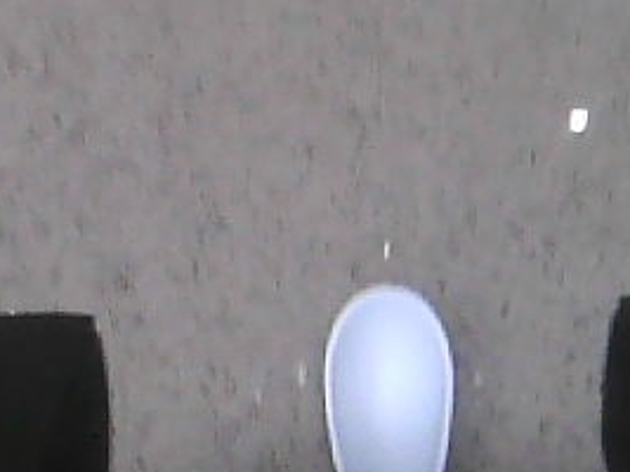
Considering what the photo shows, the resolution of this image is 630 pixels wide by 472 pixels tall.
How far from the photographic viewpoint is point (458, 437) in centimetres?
34.8

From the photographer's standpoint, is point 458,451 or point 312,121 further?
point 312,121

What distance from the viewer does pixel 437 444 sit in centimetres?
33.5

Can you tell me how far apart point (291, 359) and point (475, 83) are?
0.12m

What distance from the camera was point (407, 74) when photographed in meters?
0.41

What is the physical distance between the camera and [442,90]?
40.9 centimetres

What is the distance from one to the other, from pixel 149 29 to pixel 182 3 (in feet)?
0.06

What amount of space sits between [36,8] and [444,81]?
15.4 centimetres

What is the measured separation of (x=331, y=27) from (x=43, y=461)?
346mm

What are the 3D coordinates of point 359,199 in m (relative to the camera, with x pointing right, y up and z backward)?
(0.015, 0.012, -0.387)

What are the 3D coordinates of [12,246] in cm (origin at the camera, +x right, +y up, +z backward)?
(-9.6, -0.3, -38.1)

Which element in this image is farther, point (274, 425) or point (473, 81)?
point (473, 81)

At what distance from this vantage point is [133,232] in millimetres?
383

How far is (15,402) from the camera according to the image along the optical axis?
0.317ft

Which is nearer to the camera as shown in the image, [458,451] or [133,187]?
[458,451]

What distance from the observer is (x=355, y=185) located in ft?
1.28

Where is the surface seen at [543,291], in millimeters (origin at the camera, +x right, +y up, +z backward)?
(72, -17, -369)

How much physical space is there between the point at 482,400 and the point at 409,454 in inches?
1.32

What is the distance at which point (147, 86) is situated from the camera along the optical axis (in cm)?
41.2

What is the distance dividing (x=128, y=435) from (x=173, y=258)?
0.188ft

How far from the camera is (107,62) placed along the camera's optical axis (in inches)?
16.42
